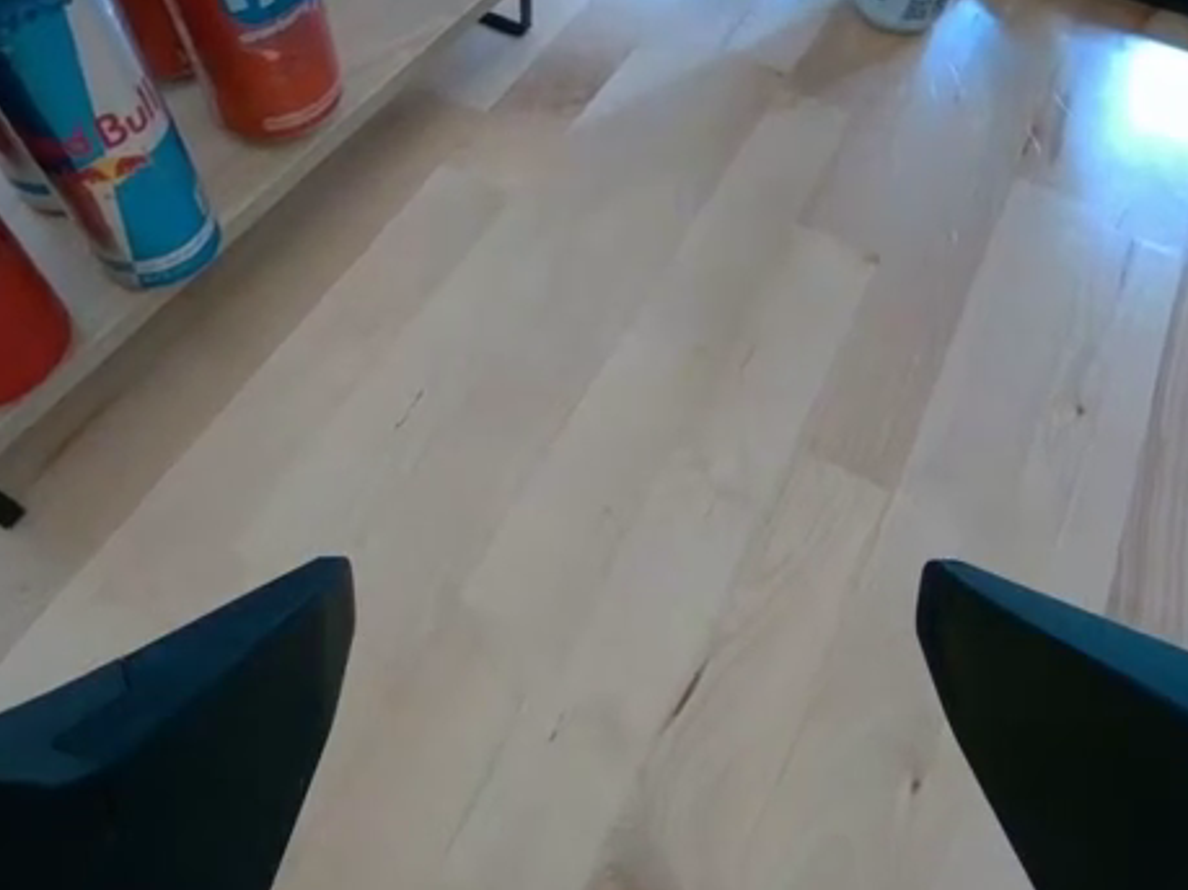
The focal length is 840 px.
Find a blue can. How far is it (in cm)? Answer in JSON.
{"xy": [34, 21], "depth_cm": 25.6}
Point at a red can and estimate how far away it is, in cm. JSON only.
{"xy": [161, 34], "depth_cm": 38.3}
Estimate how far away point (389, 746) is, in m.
0.31
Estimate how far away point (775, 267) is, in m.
0.43
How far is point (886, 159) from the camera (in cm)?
47.0
